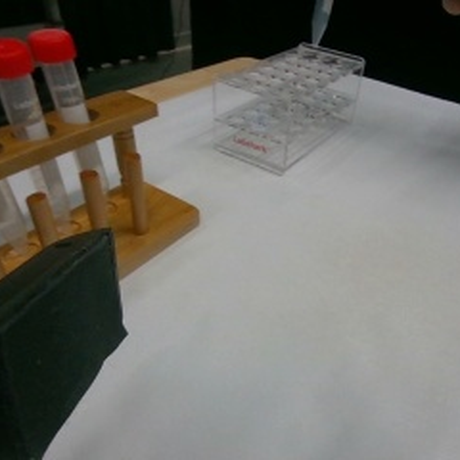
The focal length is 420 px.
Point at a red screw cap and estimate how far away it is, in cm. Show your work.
Location: (50, 41)
Endpoints: (52, 29), (52, 62)
Span in the image = 62 - 29 = 33 px
Actual span ≈ 1.8 cm
Distance = focal length × actual span / span in the image = 420 × 1.8 / 33 = 22.9 cm
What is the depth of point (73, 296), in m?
0.07
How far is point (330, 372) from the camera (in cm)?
22.3
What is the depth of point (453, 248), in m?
0.32
